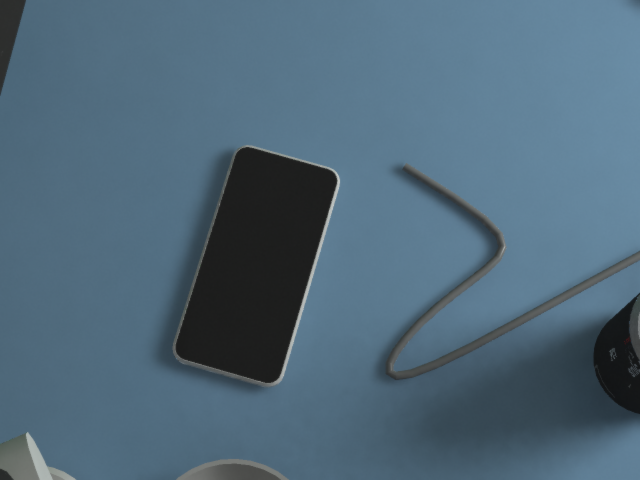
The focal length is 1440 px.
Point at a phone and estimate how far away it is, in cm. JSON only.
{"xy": [256, 266], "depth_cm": 97.5}
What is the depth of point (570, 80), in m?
1.028
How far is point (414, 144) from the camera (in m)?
1.011
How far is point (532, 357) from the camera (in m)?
0.974
